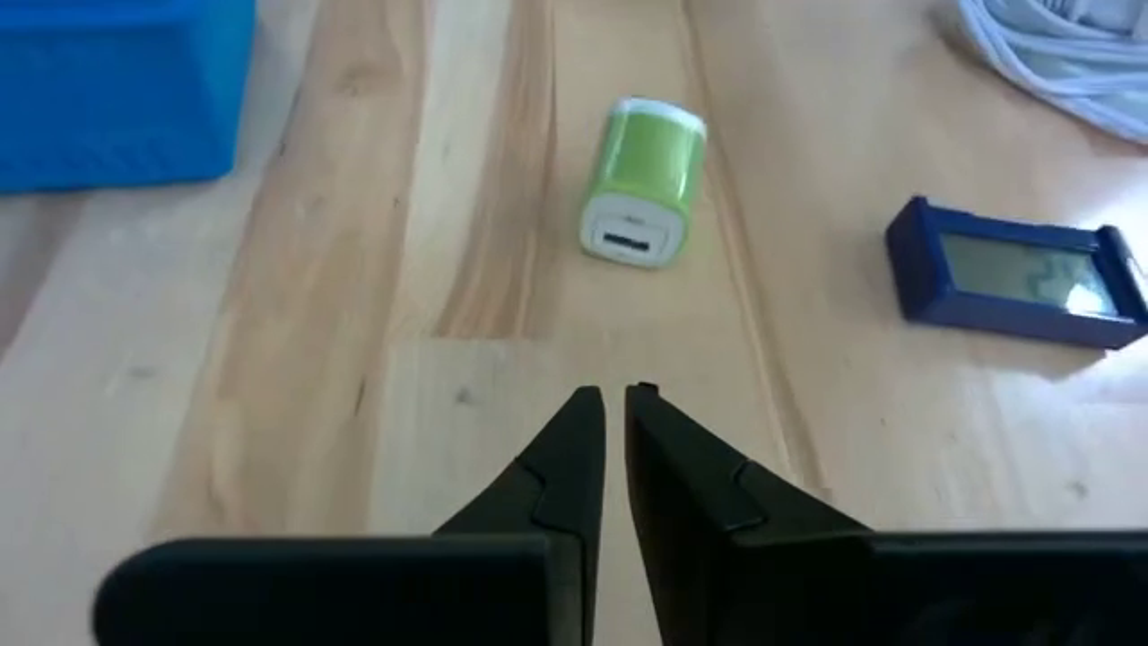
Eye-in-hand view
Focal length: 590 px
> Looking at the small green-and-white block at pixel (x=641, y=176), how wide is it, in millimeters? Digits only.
25
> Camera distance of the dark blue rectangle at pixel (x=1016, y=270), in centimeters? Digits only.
16.0
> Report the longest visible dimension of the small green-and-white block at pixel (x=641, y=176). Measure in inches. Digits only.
1.7
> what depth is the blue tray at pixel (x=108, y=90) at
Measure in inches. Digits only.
5.2
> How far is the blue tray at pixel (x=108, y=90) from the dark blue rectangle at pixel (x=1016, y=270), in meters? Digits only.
0.233
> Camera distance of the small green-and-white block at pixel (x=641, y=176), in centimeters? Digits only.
14.7
